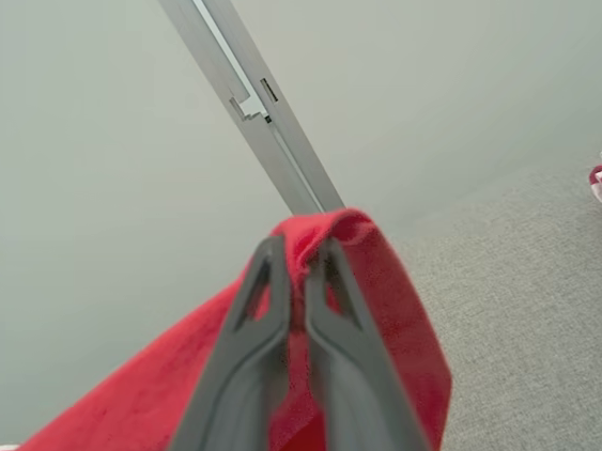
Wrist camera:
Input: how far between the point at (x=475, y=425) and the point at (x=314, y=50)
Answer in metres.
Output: About 0.452m
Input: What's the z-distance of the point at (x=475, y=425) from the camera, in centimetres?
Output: About 25.7cm
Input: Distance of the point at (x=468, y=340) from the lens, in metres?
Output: About 0.302m
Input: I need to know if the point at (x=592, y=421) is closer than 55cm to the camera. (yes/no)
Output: Yes
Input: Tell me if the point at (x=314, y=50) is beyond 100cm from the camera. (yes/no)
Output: No
